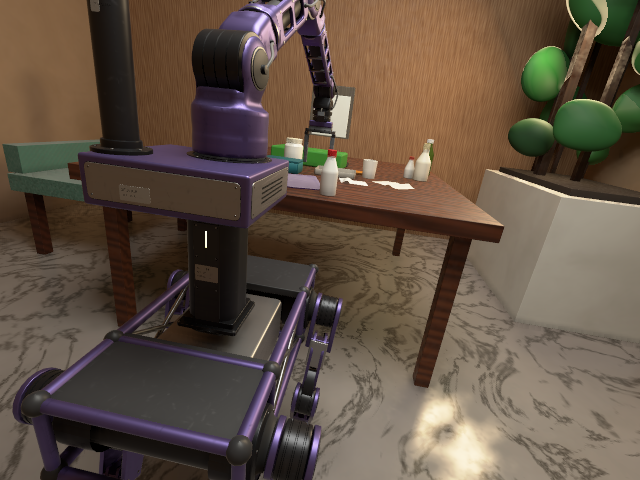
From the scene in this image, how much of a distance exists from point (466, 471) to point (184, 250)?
6.924 feet

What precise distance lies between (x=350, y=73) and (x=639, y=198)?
2324 millimetres

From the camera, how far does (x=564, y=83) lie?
2.174m

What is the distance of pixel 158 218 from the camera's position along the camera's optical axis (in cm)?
297.3

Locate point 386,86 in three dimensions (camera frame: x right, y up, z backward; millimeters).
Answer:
(617, 1424, -2976)

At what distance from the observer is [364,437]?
1117 millimetres

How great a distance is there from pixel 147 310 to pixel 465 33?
3.256m

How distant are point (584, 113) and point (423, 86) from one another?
138.3cm

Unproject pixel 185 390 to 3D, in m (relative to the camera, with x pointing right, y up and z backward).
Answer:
(-0.210, -0.236, -0.502)

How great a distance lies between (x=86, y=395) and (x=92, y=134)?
3529 millimetres

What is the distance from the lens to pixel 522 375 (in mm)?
1509

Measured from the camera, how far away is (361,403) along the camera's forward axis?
125.2cm

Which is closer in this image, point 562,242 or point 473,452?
point 473,452

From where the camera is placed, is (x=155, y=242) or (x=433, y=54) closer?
(x=155, y=242)

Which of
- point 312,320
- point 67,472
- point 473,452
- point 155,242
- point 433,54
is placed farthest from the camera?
point 433,54

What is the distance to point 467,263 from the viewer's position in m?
2.784

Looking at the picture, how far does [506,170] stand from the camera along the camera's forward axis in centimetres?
257.4

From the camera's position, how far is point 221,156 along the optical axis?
21.76 inches

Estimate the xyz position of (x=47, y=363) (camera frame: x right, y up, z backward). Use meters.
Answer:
(-1.073, -0.486, -1.263)

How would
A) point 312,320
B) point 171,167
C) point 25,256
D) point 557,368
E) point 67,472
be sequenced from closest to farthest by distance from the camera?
point 171,167, point 67,472, point 312,320, point 557,368, point 25,256

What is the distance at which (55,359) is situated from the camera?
128.6 cm

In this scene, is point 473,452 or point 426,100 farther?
point 426,100

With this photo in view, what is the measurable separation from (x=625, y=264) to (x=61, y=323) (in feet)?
9.475
